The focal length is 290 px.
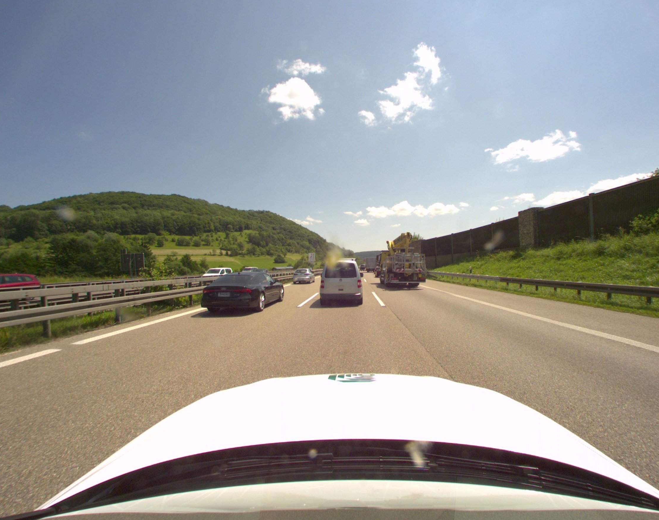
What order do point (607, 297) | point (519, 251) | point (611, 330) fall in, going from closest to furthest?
1. point (611, 330)
2. point (607, 297)
3. point (519, 251)

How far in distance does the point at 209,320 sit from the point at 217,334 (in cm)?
218

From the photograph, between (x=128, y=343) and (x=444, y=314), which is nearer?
(x=128, y=343)

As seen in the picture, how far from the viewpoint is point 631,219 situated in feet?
48.9

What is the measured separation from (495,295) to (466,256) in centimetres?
2255

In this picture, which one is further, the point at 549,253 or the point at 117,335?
the point at 549,253

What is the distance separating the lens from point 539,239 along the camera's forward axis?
2247 centimetres

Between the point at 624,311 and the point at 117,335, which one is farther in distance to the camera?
the point at 624,311

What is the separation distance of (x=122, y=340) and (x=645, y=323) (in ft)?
39.7

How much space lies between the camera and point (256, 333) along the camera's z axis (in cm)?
686

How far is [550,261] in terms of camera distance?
18.2m

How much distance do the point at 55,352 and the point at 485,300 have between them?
13.1 m

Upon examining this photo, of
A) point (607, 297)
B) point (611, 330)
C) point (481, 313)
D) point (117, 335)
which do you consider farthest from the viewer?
point (607, 297)

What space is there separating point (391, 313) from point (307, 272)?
56.7 ft

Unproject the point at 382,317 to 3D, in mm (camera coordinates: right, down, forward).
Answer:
(1619, 1688, 8370)

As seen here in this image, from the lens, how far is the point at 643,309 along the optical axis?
7663 mm

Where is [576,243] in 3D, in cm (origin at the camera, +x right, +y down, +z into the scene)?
(1527, -98, 1666)

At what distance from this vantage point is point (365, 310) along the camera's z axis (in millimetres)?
9890

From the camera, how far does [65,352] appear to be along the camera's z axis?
222 inches

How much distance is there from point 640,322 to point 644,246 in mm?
9351

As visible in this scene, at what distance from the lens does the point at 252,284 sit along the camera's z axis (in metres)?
9.77

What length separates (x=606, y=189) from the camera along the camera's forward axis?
1627 centimetres

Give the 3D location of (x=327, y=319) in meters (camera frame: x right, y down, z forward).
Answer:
(-0.01, 1.72, 8.33)
